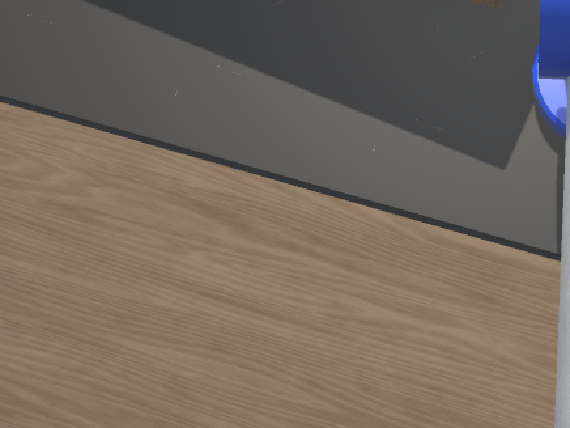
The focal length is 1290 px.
Comparing the point at (569, 94) and the point at (191, 342), the smaller distance from the camera belongs to the point at (569, 94).
The direct distance between the point at (136, 143) and the point at (191, 342) works out to 0.4 m.
The point at (136, 143) sits 2.2 m from the camera.
The distance from the camera to the point at (251, 368) comes out to 2.1 m.
The distance from the camera to the point at (140, 170) is 2.2 m.
